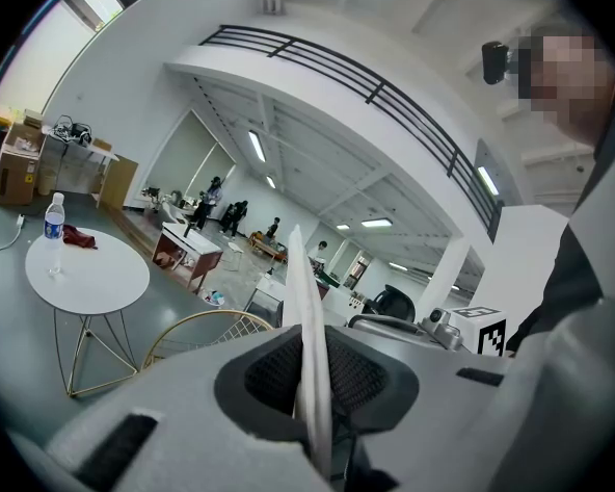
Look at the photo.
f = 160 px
is the spot at pixel (x=445, y=186) nearer to camera compared to the spot at pixel (x=234, y=110)
A: No B: Yes
B
please estimate depth for the spot at pixel (x=328, y=163)
A: 2.82 meters B: 4.70 meters
A
I'd like the distance from the camera to the spot at pixel (x=321, y=171).
A: 5.31 meters B: 3.29 meters
B
What's the camera's distance to the spot at pixel (x=208, y=155)?
A: 6.79 meters B: 3.88 meters
B
